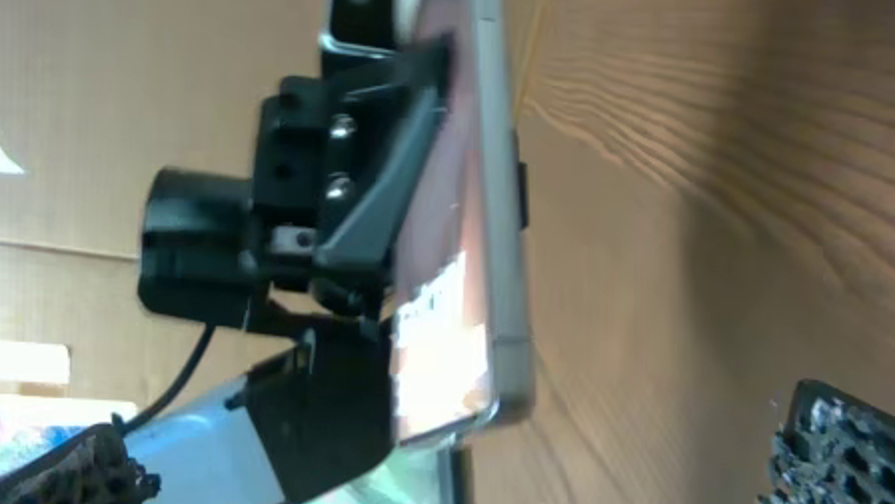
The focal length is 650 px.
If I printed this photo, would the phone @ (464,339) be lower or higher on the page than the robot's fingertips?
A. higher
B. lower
A
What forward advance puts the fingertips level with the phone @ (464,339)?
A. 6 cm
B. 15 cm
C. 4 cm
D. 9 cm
C
